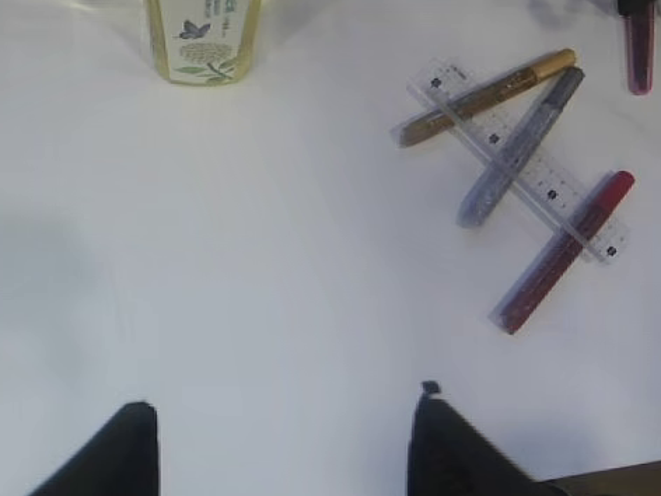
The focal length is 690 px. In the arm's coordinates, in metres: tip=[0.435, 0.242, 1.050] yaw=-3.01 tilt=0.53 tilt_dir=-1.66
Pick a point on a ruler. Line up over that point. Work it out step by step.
Ruler: at (542, 178)
Spot straight below the gripper: (216, 397)
Offset right in the picture ≈ 0.207 m
Offset up in the picture ≈ 0.139 m
Picture right, in the arm's axes = (cos(yaw), sin(yaw)) = (cos(-3.01), sin(-3.01)) = (-0.991, -0.131)
Picture up, in the arm's axes = (-sin(yaw), cos(yaw)) = (0.131, -0.991)
Move = offset right × picture right + offset up × picture up = 0.207 × (-0.991, -0.131) + 0.139 × (0.131, -0.991) = (-0.187, -0.165) m
Target = tip + move = (0.435, 0.242) + (-0.187, -0.165) = (0.248, 0.077) m
Length of the move = √((-0.187)² + (-0.165)²) = 0.249 m
Lined up already (within 0.02 m)? 0.249 ≥ 0.02, so no
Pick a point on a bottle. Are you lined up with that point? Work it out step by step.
Bottle: at (205, 20)
Spot straight below the gripper: (216, 397)
Offset right in the picture ≈ -0.013 m
Offset up in the picture ≈ 0.187 m
Picture right, in the arm's axes = (cos(yaw), sin(yaw)) = (cos(-3.01), sin(-3.01)) = (-0.991, -0.131)
Picture up, in the arm's axes = (-sin(yaw), cos(yaw)) = (0.131, -0.991)
Move = offset right × picture right + offset up × picture up = -0.013 × (-0.991, -0.131) + 0.187 × (0.131, -0.991) = (0.037, -0.184) m
Target = tip + move = (0.435, 0.242) + (0.037, -0.184) = (0.472, 0.058) m
Length of the move = √(0.037² + (-0.184)²) = 0.188 m
Lined up (within 0.02 m)? 0.188 ≥ 0.02, so no
